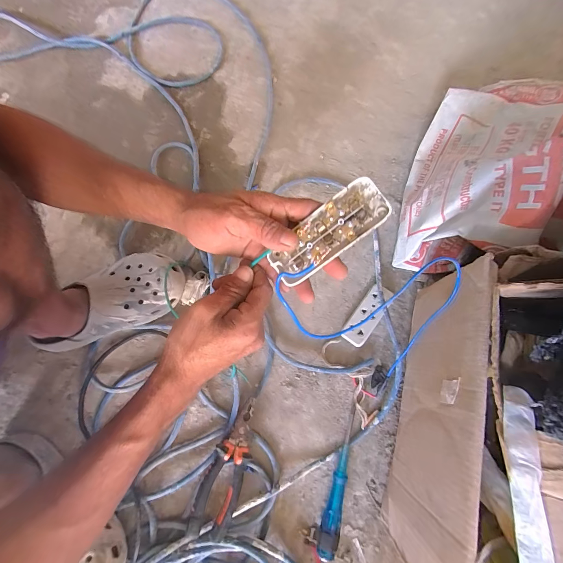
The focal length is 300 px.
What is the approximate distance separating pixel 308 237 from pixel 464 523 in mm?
289

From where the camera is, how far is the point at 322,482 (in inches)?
18.26

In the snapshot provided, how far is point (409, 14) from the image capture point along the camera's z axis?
0.617m

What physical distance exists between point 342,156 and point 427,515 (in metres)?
0.555

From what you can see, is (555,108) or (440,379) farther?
(555,108)

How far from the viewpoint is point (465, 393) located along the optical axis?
0.309 m

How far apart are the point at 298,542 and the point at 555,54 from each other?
100.2cm

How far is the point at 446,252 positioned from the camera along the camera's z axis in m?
0.502

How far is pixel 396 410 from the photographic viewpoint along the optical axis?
47.8 cm

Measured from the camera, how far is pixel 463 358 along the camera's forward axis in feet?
1.055

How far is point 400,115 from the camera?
59.3cm

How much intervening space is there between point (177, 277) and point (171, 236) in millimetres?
116

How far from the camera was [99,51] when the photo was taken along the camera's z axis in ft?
2.053

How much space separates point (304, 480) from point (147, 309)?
358 mm

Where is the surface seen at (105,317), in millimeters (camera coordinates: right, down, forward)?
(-264, 52, 456)

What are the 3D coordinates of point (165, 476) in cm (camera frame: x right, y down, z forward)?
(-17.5, 29.5, 46.8)

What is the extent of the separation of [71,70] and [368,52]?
634mm

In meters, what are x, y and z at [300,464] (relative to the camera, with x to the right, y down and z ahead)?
(0.029, 0.278, 0.466)

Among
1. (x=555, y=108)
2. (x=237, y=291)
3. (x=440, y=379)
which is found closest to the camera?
(x=237, y=291)

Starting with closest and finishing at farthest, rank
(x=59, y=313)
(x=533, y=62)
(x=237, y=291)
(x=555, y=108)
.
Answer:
(x=237, y=291), (x=59, y=313), (x=555, y=108), (x=533, y=62)

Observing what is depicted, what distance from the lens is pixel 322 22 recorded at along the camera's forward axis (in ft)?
2.039

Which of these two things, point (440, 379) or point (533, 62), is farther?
point (533, 62)

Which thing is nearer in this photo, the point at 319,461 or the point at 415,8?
the point at 319,461
